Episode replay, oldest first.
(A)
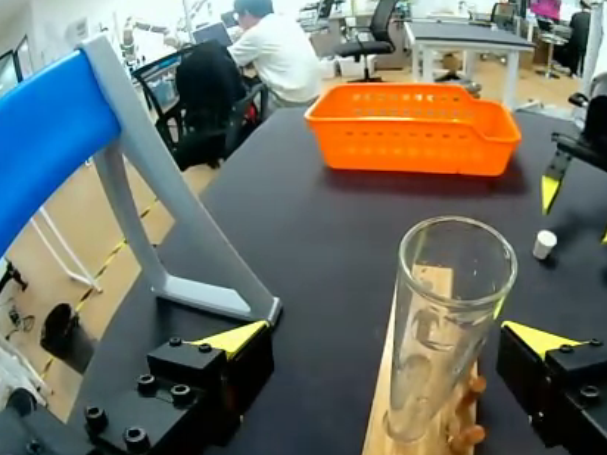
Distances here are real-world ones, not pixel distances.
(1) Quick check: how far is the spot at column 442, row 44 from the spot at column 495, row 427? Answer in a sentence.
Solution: I'd say 1.68 m.
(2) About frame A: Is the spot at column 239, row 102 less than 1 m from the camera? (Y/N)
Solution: N
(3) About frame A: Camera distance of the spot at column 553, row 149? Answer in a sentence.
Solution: The camera is 0.39 m from the spot at column 553, row 149.
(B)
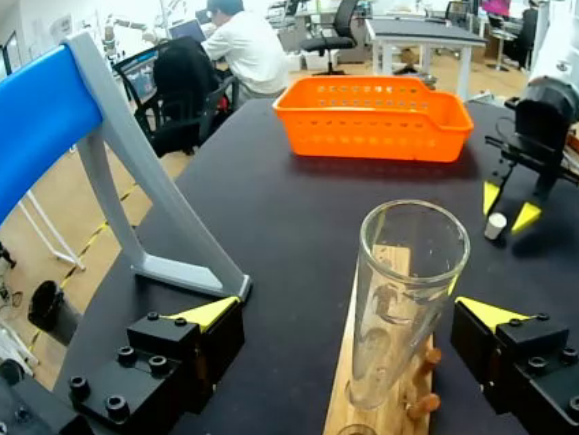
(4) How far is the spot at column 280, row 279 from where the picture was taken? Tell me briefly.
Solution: Depth: 0.30 m.
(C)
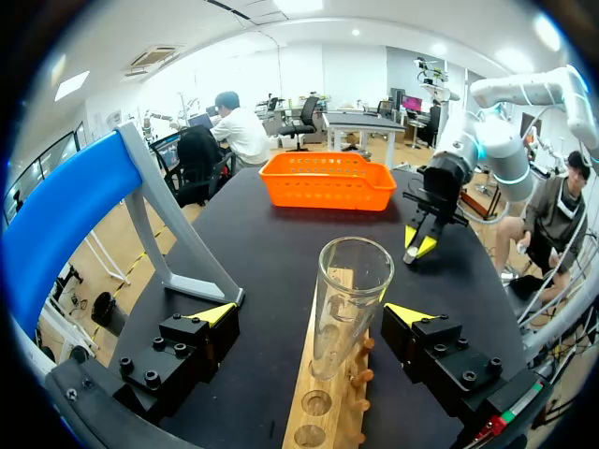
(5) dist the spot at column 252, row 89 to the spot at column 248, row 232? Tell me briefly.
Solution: Best guess: 5.45 m.
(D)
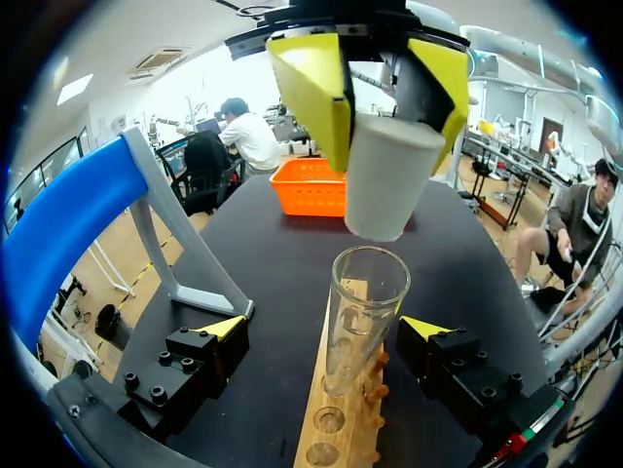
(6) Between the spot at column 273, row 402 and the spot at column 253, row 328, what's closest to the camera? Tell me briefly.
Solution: the spot at column 273, row 402
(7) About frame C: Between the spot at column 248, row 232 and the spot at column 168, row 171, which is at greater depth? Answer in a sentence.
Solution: The spot at column 168, row 171, it's more distant.
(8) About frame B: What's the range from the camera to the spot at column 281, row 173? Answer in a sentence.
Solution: That's 0.44 m.
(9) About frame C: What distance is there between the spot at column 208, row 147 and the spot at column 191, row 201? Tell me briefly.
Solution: About 0.40 m apart.
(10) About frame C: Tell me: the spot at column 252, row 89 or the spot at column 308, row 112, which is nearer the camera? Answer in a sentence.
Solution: Pretty sure it's the spot at column 308, row 112.
